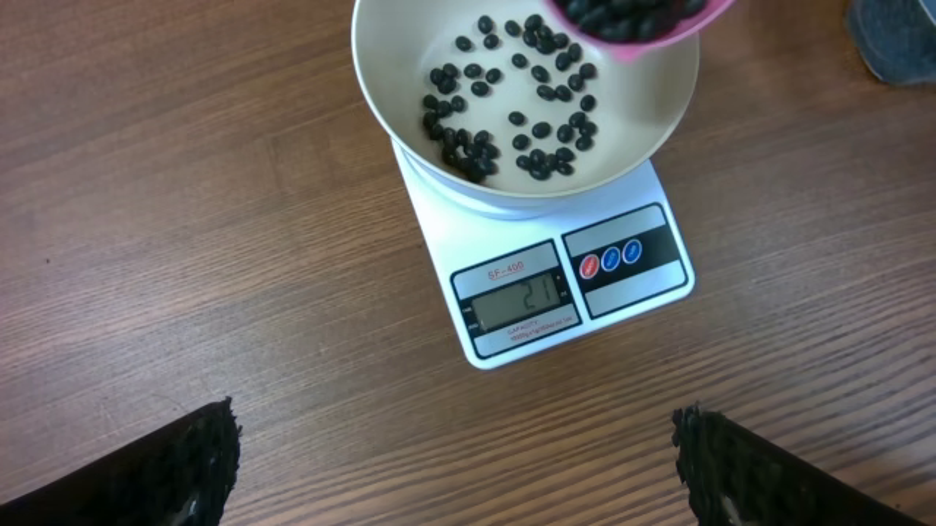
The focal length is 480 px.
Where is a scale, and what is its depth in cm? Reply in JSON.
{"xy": [547, 276], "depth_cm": 29.1}
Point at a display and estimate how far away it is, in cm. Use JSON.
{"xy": [524, 298], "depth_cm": 29.0}
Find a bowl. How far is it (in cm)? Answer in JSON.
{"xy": [404, 29], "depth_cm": 27.0}
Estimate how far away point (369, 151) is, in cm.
32.3
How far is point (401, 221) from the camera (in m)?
0.315
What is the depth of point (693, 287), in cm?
31.3
